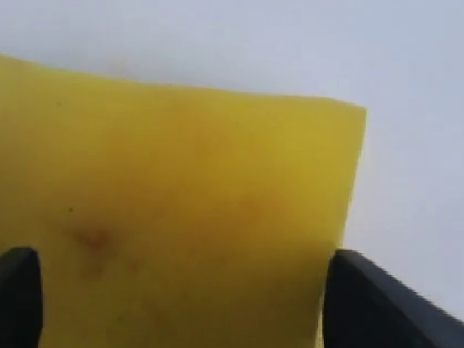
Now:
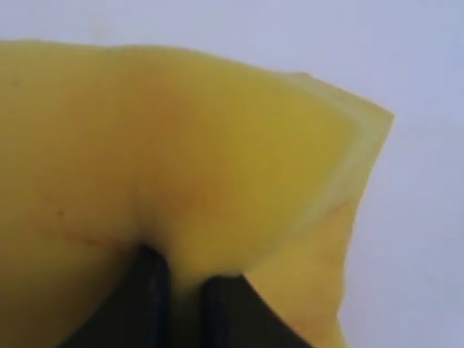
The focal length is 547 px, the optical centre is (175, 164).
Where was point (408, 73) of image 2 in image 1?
[374, 225]
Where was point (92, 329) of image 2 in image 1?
on the gripper
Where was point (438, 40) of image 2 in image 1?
[409, 206]
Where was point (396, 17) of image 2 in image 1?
[381, 172]
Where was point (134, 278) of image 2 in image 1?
on the gripper
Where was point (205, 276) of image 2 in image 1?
on the gripper
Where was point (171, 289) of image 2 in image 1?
on the gripper
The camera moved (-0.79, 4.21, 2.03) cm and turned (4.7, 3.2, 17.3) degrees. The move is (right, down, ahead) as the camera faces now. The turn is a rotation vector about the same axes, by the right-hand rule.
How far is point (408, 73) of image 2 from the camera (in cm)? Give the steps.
Same point in image 1: (374, 225)
Lens distortion: small
With the camera's turn undone = (374, 225) rotated by (-4.7, -3.2, -17.3) degrees = (358, 212)
Shift in y = 212 - 73 = 139 px
Pixels from centre = 212 - 164 = 48 px
Depth = (focal length × move down - pixels from centre × move ahead) / shift = (547 × 4.21 - 48 × 2.03) / 139 = (2302.87 - 97.44) / 139 = 2205.43 / 139 = 15.9 cm
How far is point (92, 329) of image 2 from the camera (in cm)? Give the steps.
Same point in image 1: it moves with the camera, so can't triangulate
Estimated depth ≈ 8.2 cm
